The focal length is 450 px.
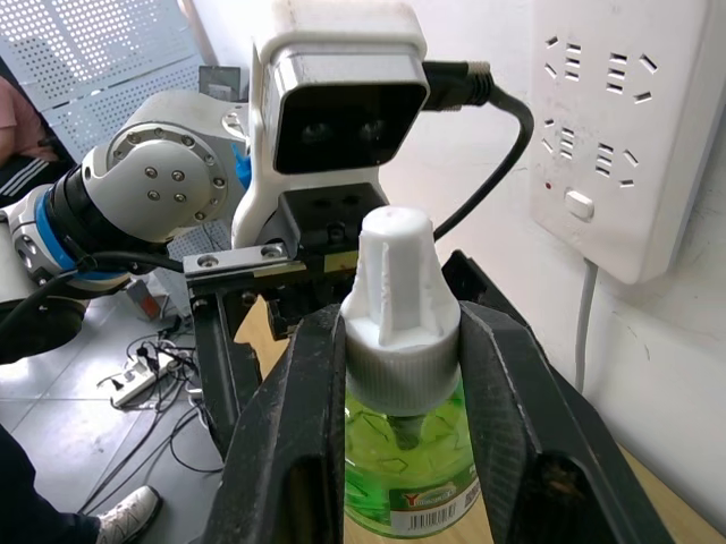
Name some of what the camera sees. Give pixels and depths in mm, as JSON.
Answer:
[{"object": "perforated panel", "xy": [102, 56], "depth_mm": 1014}]

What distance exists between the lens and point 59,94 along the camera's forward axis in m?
1.004

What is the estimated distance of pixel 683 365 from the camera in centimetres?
27.5

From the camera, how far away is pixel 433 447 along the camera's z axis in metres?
0.107

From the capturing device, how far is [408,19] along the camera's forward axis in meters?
0.118

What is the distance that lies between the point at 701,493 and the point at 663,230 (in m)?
0.210

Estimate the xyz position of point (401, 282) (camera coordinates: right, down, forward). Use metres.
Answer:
(0.007, 0.002, 0.086)

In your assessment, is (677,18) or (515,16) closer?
(677,18)

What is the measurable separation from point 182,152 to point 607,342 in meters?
0.314

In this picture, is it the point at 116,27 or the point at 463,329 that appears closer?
the point at 463,329

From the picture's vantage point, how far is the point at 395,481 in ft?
0.353

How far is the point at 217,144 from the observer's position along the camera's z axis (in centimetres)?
20.3

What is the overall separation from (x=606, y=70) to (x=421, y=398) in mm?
187

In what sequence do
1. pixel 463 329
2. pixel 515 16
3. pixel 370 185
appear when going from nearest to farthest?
1. pixel 463 329
2. pixel 370 185
3. pixel 515 16

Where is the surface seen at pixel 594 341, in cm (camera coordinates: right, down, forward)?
(17.9, 5.5, 34.3)

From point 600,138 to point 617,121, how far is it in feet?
0.047

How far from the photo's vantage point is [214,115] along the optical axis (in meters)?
0.207

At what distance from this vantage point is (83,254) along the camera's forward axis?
0.224 m
